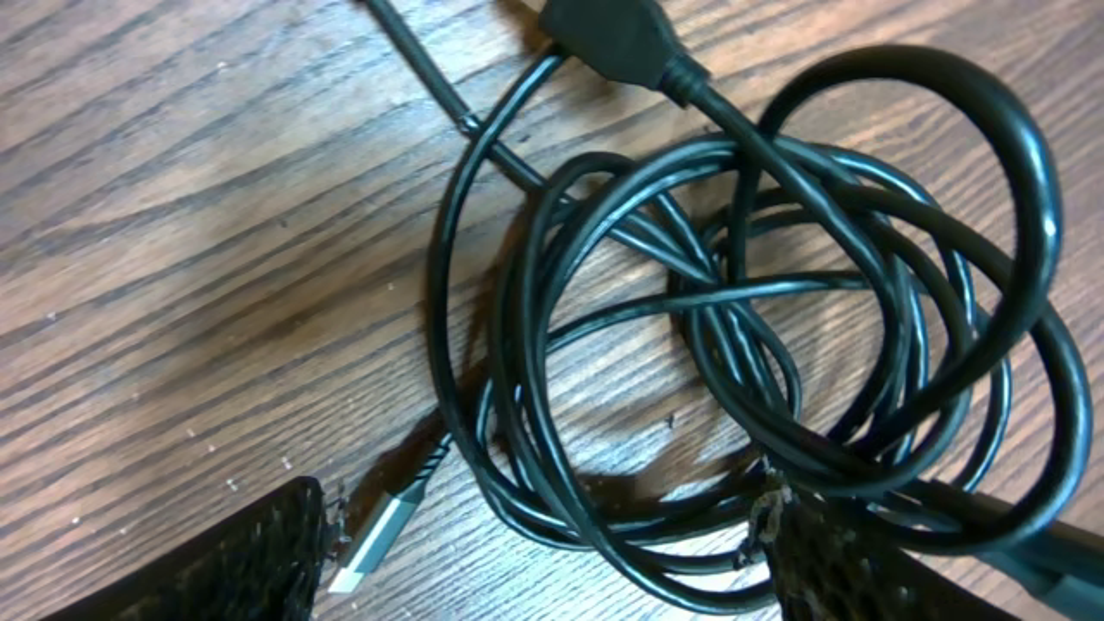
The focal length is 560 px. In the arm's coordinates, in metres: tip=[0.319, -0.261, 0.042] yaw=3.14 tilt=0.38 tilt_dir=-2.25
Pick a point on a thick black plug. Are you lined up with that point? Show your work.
Thick black plug: at (614, 35)
Spot straight below the gripper: (520, 449)
Error right in the picture ≈ 0.018 m
Error up in the picture ≈ 0.083 m
Picture right, in the arm's axes = (cos(yaw), sin(yaw)) = (cos(3.14), sin(3.14)) = (-1.000, 0.002)
Picture up, in the arm's axes = (-sin(yaw), cos(yaw)) = (-0.002, -1.000)
Move = error right × picture right + error up × picture up = 0.018 × (-1.000, 0.002) + 0.083 × (-0.002, -1.000) = (-0.018, -0.083) m
New position = tip + move = (0.319, -0.261) + (-0.018, -0.083) = (0.301, -0.344) m
Length of the move = √((-0.018)² + (-0.083)²) = 0.085 m
Lined up (within 0.02 m)? 0.085 ≥ 0.02, so no
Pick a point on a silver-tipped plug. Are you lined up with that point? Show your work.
Silver-tipped plug: at (373, 551)
Spot straight below the gripper: (520, 449)
Error right in the picture ≈ -0.033 m
Error up in the picture ≈ -0.031 m
Picture right, in the arm's axes = (cos(yaw), sin(yaw)) = (cos(3.14), sin(3.14)) = (-1.000, 0.002)
Picture up, in the arm's axes = (-sin(yaw), cos(yaw)) = (-0.002, -1.000)
Move = error right × picture right + error up × picture up = -0.033 × (-1.000, 0.002) + (-0.031) × (-0.002, -1.000) = (0.033, 0.031) m
New position = tip + move = (0.319, -0.261) + (0.033, 0.031) = (0.352, -0.230) m
Length of the move = √(0.033² + 0.031²) = 0.045 m
Lined up (within 0.02 m)? 0.045 ≥ 0.02, so no
